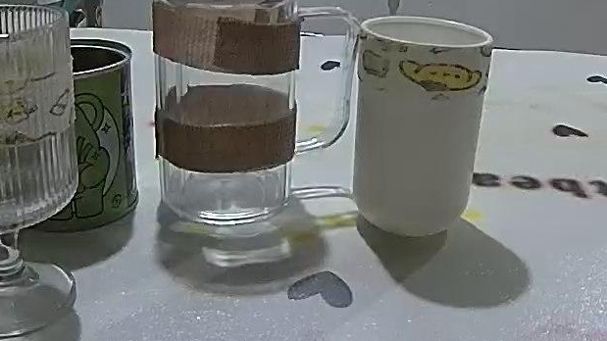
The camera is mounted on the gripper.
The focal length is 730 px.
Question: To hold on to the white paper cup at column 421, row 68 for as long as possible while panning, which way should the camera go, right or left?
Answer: right

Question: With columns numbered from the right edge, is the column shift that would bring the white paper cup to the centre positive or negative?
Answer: positive

